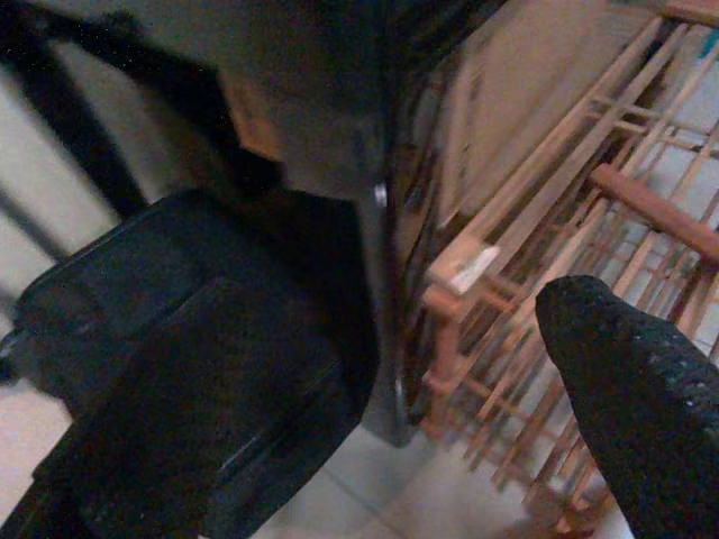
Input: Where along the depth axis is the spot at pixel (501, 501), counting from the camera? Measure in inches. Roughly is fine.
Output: 27
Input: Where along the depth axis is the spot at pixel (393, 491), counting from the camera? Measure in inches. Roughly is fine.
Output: 28
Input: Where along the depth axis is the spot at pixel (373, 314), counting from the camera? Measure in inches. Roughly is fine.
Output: 17
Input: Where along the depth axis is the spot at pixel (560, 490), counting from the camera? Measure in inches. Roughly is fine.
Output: 25
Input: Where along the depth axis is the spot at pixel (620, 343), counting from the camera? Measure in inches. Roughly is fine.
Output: 3
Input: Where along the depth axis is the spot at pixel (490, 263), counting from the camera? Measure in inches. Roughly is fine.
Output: 14
